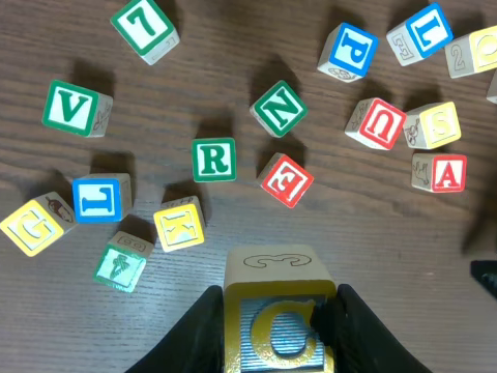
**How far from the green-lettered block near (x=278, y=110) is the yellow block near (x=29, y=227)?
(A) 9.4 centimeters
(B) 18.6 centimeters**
B

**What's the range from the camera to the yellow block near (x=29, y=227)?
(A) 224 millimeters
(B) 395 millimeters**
A

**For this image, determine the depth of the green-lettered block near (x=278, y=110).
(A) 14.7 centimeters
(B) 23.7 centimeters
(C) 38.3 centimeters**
B

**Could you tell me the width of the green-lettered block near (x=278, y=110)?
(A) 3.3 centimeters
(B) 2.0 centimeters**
A

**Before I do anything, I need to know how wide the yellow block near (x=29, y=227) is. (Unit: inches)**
1.2 inches

